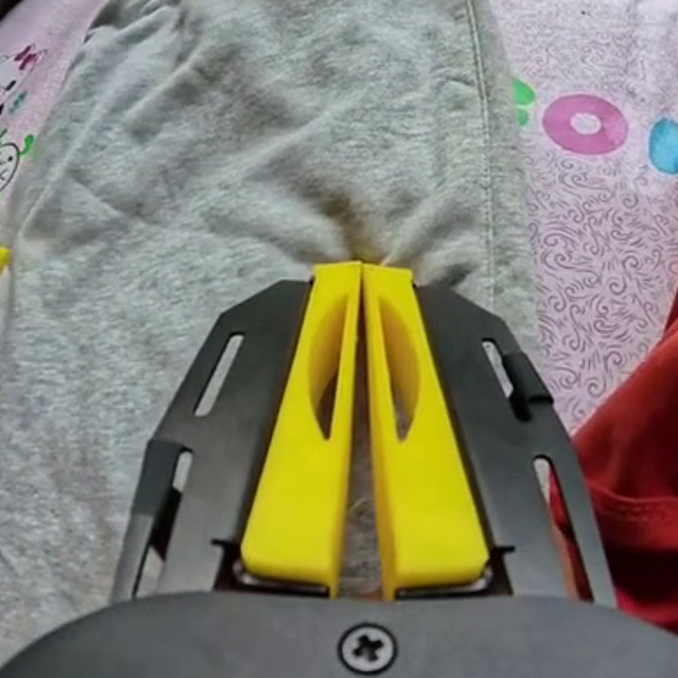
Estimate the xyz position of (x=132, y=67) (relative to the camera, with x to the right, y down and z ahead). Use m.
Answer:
(-0.118, -0.148, 0.235)

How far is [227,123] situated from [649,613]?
24.3cm

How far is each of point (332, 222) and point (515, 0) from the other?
0.568ft

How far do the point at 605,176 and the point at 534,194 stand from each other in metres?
0.031

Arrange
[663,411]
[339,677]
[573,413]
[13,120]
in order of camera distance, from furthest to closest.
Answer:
[13,120] > [573,413] > [663,411] > [339,677]

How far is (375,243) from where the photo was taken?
16.9 centimetres

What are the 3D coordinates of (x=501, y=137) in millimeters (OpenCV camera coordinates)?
(62, -75, 170)

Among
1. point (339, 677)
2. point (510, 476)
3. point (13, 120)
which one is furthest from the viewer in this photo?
point (13, 120)

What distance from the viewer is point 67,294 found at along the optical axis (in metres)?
0.208

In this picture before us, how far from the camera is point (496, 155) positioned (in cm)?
16.8

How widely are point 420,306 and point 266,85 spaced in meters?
0.154

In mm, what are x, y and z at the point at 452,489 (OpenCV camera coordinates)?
(16, 22, 71)

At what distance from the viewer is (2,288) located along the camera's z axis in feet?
0.745

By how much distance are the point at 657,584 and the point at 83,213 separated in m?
0.272

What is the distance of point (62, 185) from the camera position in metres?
0.226

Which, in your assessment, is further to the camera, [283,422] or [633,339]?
[633,339]

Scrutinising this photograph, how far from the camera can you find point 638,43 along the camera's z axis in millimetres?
186

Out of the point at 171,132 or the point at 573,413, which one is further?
the point at 171,132

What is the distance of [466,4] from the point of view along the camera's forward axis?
18.8 centimetres

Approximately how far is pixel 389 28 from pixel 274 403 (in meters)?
0.189

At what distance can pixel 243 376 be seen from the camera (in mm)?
87

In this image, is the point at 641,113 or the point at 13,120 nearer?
the point at 641,113

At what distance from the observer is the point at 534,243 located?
171mm
